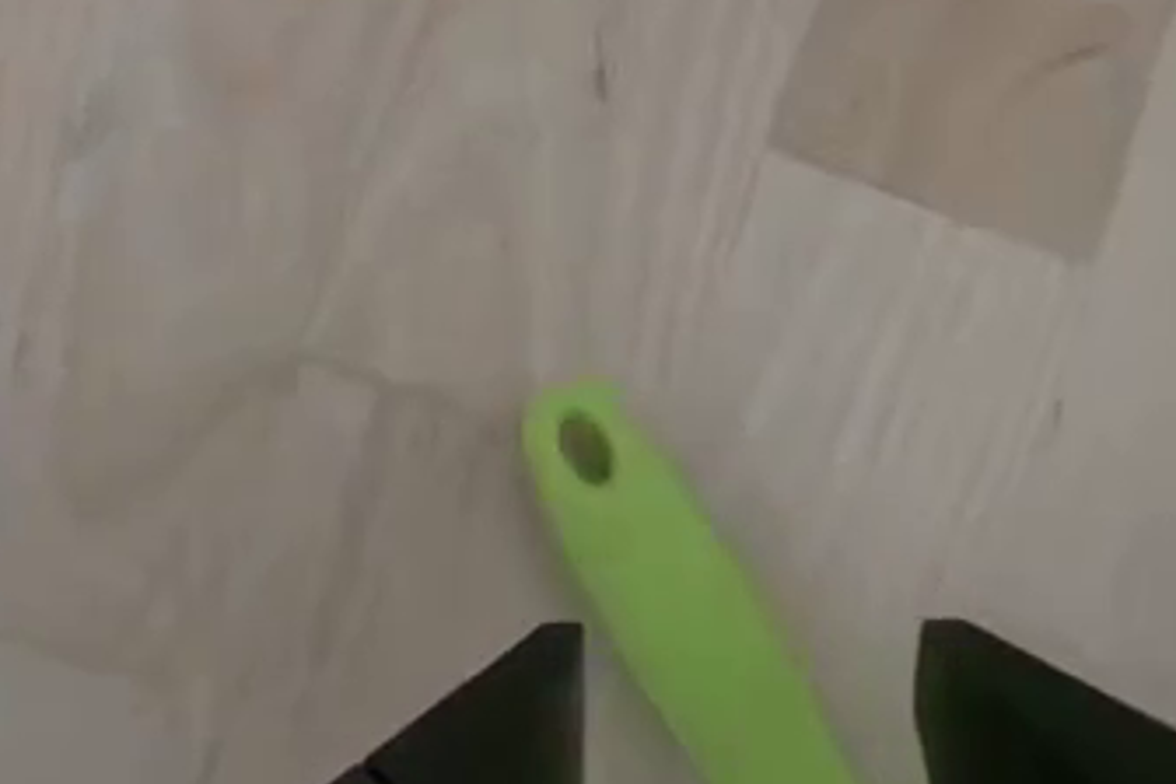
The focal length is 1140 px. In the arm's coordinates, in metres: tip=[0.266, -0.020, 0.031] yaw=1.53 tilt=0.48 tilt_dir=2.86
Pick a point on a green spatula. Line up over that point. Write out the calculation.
Green spatula: pixel (659, 575)
Where the gripper would land: (686, 651)
Offset right in the picture ≈ -0.004 m
Offset up in the picture ≈ 0.010 m
Picture right, in the arm's axes = (cos(yaw), sin(yaw)) = (cos(1.53), sin(1.53)) = (0.041, 0.999)
Picture up, in the arm's axes = (-sin(yaw), cos(yaw)) = (-0.999, 0.041)
Move = offset right * picture right + offset up * picture up = -0.004 * (0.041, 0.999) + 0.010 * (-0.999, 0.041) = (-0.010, -0.004) m
Target = tip + move = (0.266, -0.020) + (-0.010, -0.004) = (0.256, -0.024) m
Length of the move = sqrt((-0.010)^2 + (-0.004)^2) = 0.011 m
Lined up before moving (within 0.02 m)? 0.011 < 0.02, so yes
